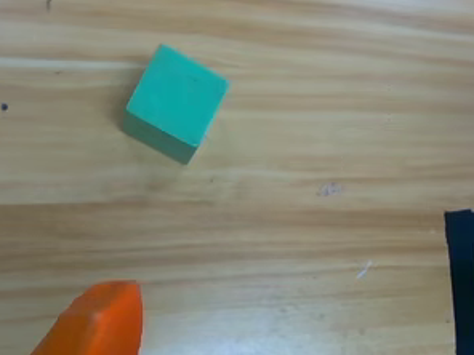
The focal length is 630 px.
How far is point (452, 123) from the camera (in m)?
0.407
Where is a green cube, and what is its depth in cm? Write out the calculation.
Position in the image: (175, 103)
Opposite edges: (136, 83), (210, 124)
Size in pixels = √((210 - 136)² + (124 - 83)²) = 85 px
Real size ≈ 4.1 cm
Depth = focal length × real size / size in pixels = 630 × 4.1 / 85 = 30.4 cm
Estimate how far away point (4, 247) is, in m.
0.324
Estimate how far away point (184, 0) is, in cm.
36.1
